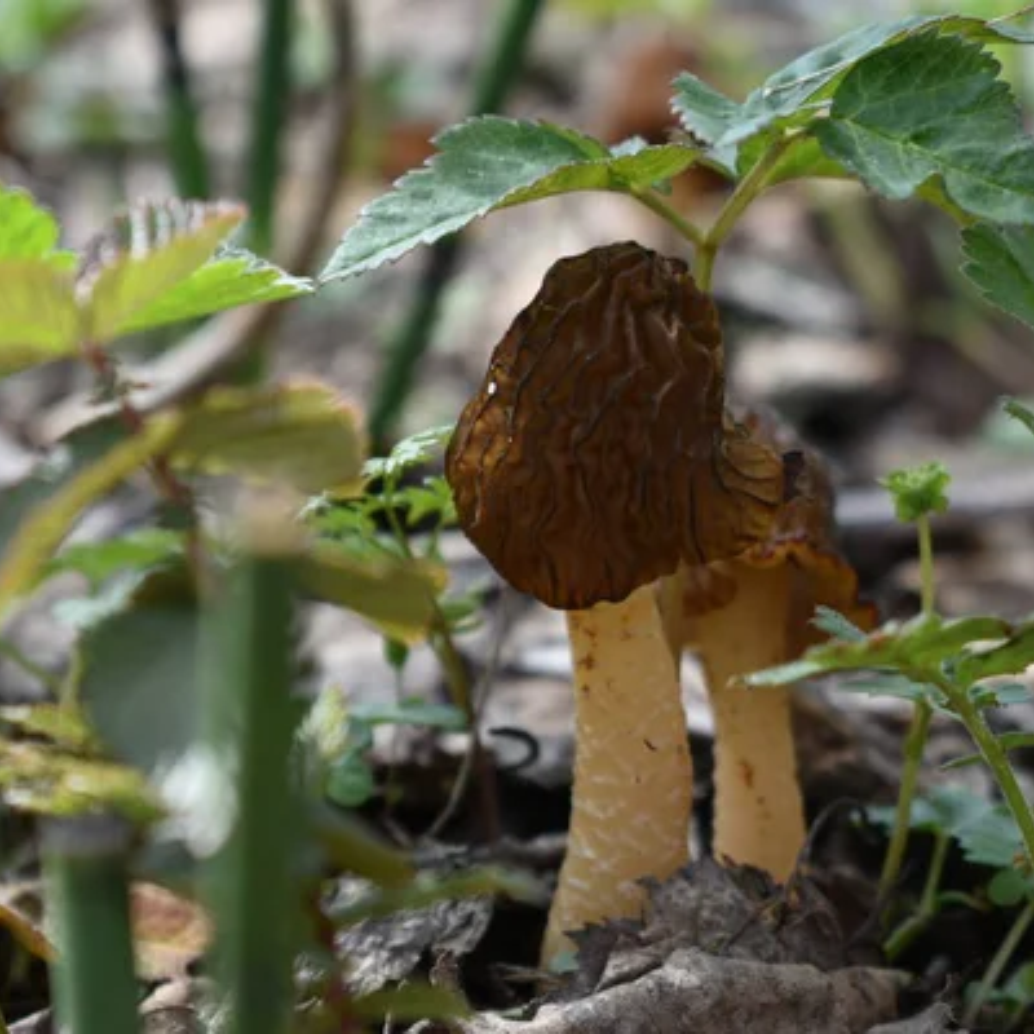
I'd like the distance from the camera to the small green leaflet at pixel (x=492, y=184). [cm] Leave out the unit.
34.0
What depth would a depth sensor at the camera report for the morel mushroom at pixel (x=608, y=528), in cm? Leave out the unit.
36.0
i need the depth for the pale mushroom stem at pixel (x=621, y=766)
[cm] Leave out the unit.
38.9
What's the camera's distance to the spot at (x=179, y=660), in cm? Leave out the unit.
28.3
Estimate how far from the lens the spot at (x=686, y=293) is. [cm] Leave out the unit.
36.5
